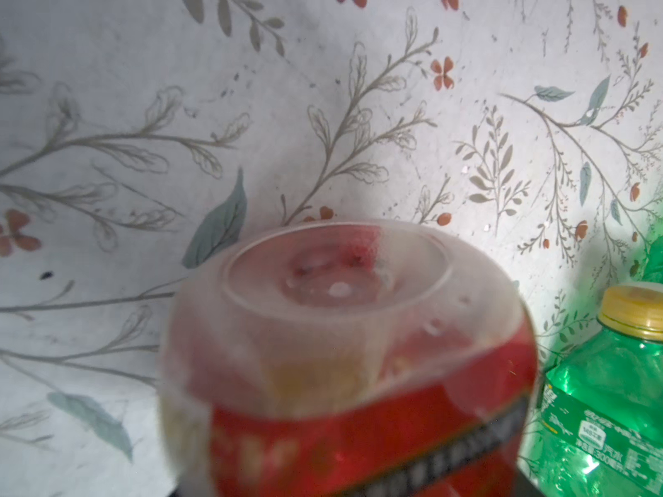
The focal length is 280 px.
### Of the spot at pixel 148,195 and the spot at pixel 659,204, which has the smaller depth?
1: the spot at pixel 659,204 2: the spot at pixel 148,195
2

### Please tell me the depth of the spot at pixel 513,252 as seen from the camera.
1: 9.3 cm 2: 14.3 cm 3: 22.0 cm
2

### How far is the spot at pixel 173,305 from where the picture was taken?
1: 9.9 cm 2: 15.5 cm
1

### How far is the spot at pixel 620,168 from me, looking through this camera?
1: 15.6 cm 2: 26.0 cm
1

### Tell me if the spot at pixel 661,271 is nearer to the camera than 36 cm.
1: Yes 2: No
1

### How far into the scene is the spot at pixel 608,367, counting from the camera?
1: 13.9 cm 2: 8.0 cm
1

